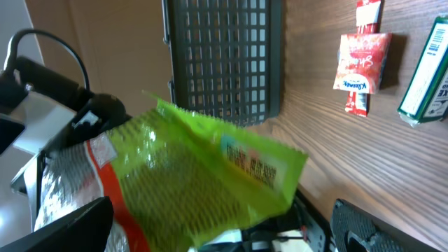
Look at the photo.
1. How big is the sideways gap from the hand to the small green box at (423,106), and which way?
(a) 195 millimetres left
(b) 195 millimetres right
(b) 195 millimetres right
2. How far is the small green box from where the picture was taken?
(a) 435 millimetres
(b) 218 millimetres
(b) 218 millimetres
